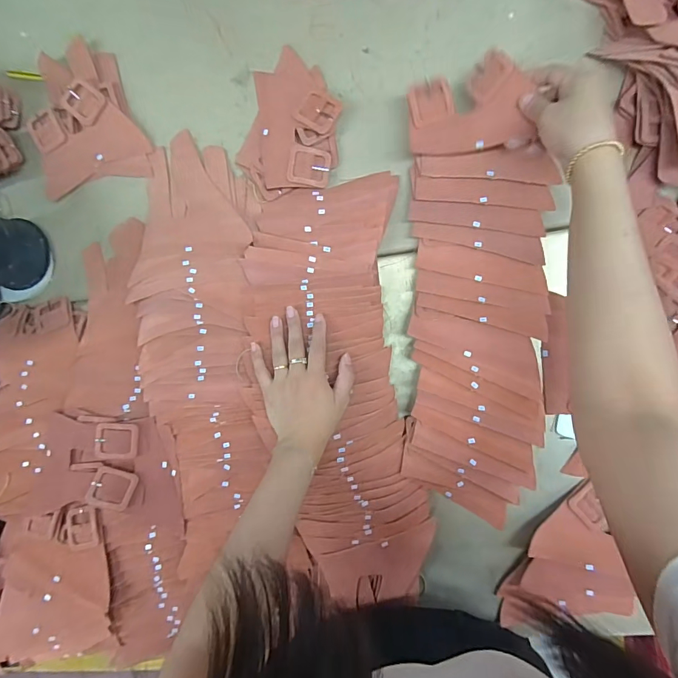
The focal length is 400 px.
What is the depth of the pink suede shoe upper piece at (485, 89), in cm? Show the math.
Opposite edges: (410, 89), (533, 89)
Actual size ≈ 13.7 cm
Size in the image = 533 - 410 = 123 px
Distance from the camera = focal length × actual size / size in the image = 400 × 13.7 / 123 = 44.6 cm
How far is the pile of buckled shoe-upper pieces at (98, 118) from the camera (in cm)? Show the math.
Opposite edges: (76, 37), (113, 176)
Actual size ≈ 19.6 cm
Size in the image = √((113 - 76)² + (176 - 37)²) = 144 px
Distance from the camera = focal length × actual size / size in the image = 400 × 19.6 / 144 = 54.4 cm
